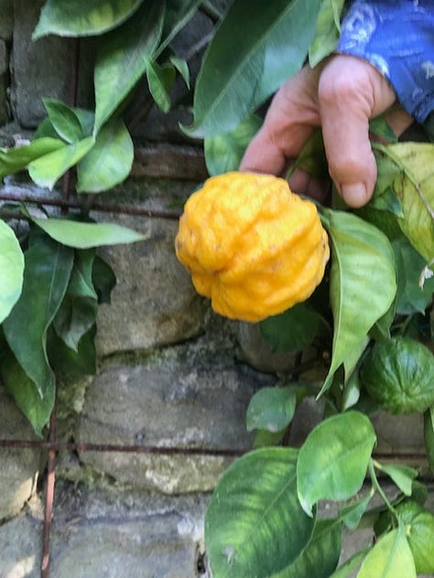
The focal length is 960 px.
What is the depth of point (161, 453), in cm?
56.4
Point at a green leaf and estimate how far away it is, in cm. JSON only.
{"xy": [357, 282], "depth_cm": 47.1}
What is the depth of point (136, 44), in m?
0.51
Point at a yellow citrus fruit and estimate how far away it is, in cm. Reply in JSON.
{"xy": [252, 245], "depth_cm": 44.3}
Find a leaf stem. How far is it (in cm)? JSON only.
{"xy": [381, 489], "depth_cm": 53.6}
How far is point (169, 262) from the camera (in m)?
0.57
